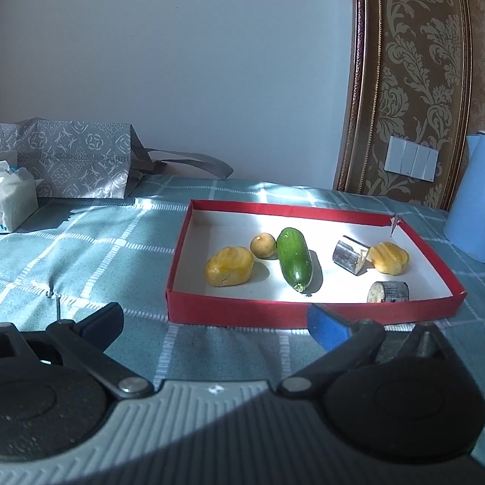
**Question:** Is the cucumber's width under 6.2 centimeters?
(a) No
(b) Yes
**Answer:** b

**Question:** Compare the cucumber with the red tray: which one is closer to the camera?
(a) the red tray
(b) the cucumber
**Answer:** a

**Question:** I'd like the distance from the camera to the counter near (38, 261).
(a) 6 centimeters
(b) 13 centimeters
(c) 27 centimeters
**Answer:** c

